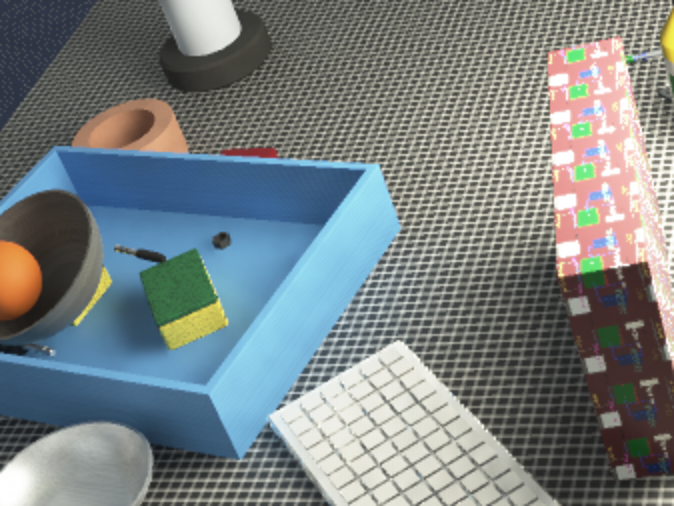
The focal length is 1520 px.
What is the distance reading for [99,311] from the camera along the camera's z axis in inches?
57.51

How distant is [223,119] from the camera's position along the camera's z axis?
1.69 metres

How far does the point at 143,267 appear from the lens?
1.50 meters

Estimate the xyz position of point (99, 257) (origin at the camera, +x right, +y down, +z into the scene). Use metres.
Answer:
(-0.215, 0.004, 1.376)

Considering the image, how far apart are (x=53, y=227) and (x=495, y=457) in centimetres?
53.9

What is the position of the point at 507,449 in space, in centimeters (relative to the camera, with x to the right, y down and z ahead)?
(12.9, 14.9, 115.4)

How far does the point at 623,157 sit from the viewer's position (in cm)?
106.6

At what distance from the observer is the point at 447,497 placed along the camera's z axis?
1111 millimetres

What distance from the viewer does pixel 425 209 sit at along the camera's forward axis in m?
1.43

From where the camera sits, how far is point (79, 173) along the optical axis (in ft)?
5.22

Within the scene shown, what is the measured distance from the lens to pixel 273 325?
1260mm

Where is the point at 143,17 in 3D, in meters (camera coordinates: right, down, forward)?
(-0.251, -0.305, 1.962)

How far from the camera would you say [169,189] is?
153.7 cm

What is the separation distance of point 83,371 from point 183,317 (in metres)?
0.12
